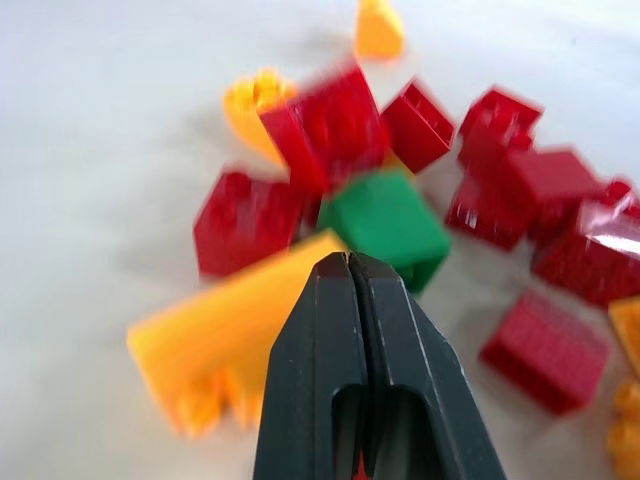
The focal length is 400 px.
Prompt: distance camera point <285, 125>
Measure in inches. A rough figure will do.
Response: It's 5 in away.

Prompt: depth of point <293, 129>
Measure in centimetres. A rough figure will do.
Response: Looks like 13 cm.

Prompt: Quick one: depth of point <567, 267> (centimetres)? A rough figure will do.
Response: Point <567, 267> sits about 15 cm away.

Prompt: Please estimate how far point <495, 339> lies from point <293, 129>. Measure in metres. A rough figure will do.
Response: It comes to 0.10 m.

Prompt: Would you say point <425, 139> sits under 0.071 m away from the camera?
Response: No

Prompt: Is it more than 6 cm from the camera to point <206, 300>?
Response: Yes

